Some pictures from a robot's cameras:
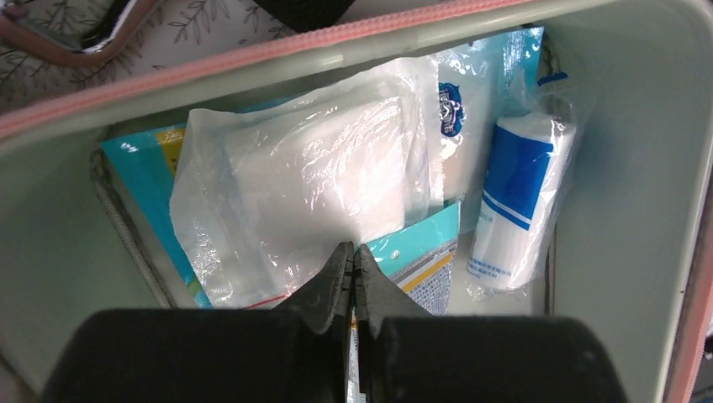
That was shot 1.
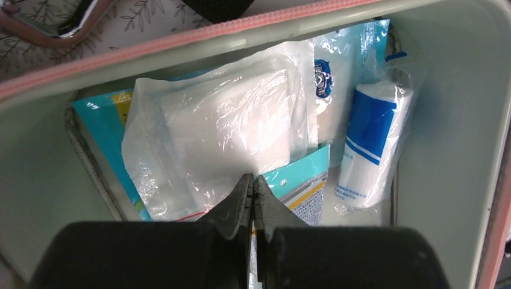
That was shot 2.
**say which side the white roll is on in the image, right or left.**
right

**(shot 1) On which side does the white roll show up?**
right

